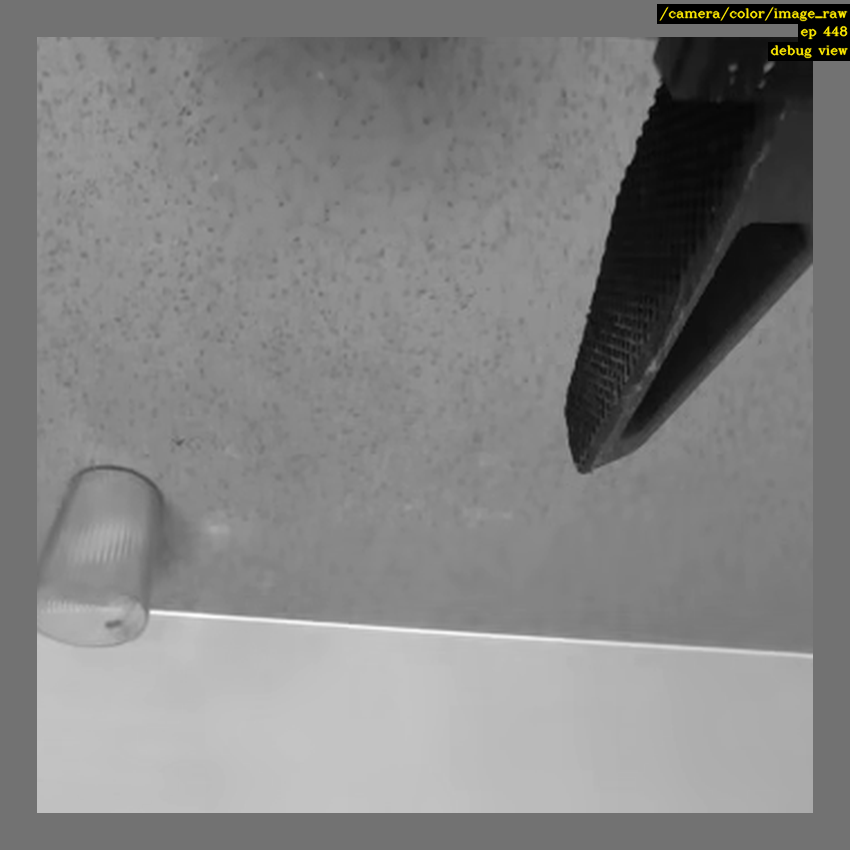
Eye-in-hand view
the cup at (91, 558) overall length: 12.8 cm
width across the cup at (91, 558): 7.8 cm
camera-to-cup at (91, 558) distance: 49.0 cm
